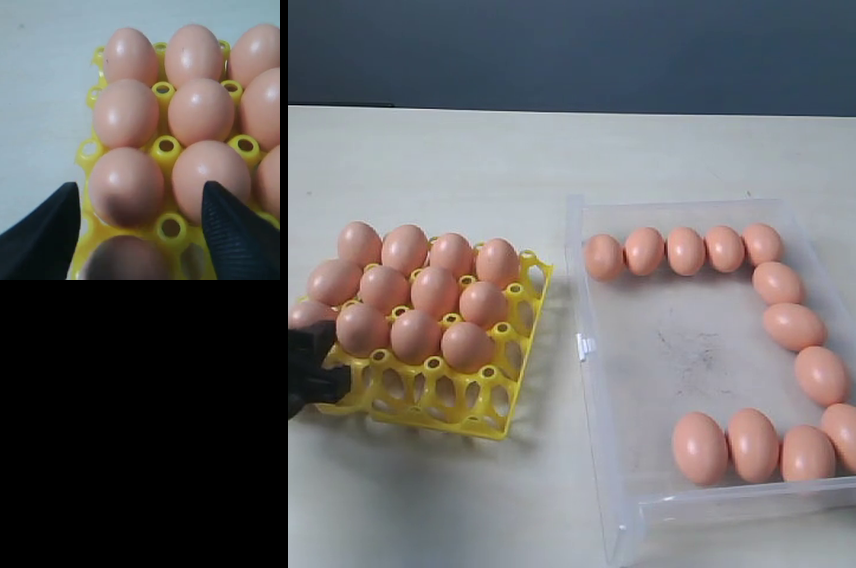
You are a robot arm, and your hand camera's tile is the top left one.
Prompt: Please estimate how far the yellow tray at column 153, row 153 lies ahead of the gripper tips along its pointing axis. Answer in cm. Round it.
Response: About 6 centimeters

